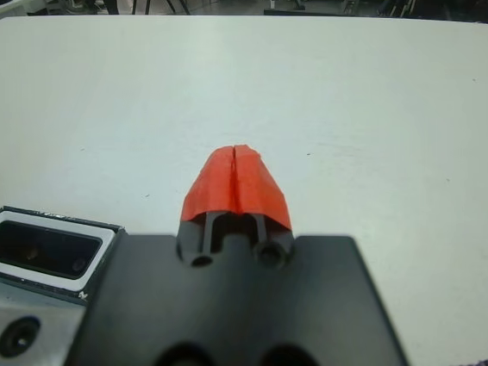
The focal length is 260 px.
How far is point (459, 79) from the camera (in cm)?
31.4
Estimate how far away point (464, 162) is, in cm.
22.1
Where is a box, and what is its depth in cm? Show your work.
Pixel: (44, 222)
Opposite edges: (25, 283), (48, 214)
Size in the image = sqrt((48 - 25)^2 + (283 - 214)^2) = 73 px
Real size ≈ 4.9 cm
Depth = focal length * real size / size in the image = 260 * 4.9 / 73 = 17.5 cm
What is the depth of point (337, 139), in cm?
25.2
